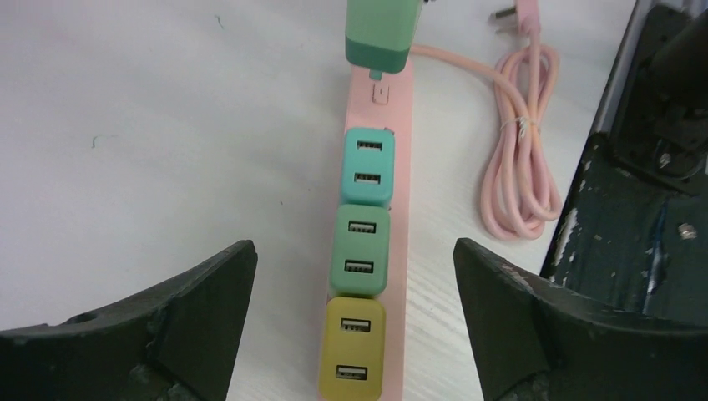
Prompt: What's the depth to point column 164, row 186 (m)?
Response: About 0.237 metres.

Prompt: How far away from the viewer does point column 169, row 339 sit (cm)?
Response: About 8.1 centimetres.

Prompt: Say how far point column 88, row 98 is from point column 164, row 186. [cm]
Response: About 9.4 centimetres.

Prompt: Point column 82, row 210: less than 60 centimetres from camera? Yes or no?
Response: Yes.

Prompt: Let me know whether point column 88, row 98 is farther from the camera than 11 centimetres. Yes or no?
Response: Yes.

